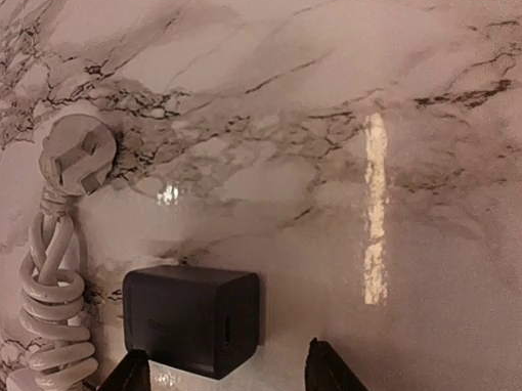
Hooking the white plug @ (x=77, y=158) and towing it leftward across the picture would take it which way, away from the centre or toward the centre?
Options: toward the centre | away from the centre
away from the centre
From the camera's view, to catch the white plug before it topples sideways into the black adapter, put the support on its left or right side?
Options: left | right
right
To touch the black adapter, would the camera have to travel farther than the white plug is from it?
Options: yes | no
no
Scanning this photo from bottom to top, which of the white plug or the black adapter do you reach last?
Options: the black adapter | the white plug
the white plug
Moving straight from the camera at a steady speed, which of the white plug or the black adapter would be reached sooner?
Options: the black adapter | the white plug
the black adapter
